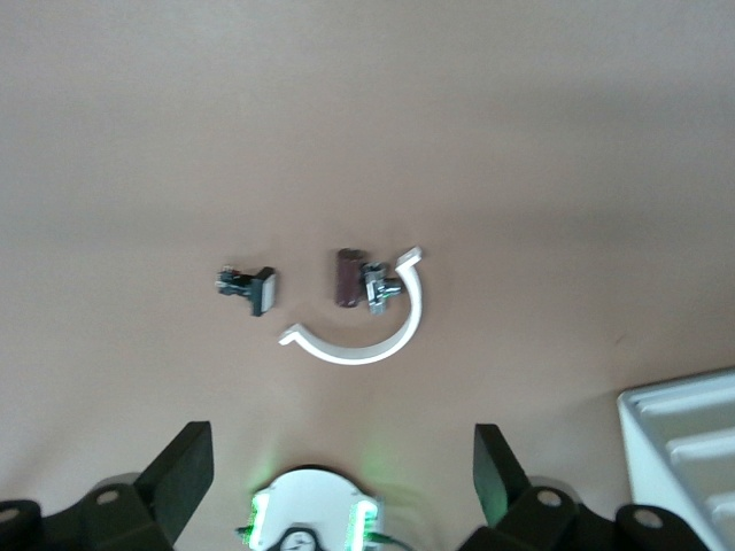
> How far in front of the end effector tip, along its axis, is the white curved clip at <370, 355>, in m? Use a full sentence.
In the pointing direction, the distance still to close between the jaws and the white curved clip at <370, 355> is 0.373 metres.
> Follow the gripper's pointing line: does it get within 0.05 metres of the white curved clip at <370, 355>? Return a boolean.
False
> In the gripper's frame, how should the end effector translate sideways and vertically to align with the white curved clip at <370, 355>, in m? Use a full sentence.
To center the white curved clip at <370, 355> on the tool axis, the gripper moves 0.009 metres right and 0.061 metres down.
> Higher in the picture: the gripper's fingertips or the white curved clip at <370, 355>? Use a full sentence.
In the picture, the white curved clip at <370, 355> appears higher than the gripper's fingertips.
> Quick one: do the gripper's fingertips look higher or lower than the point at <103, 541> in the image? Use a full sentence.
In the image, the gripper's fingertips appear higher than the point at <103, 541>.
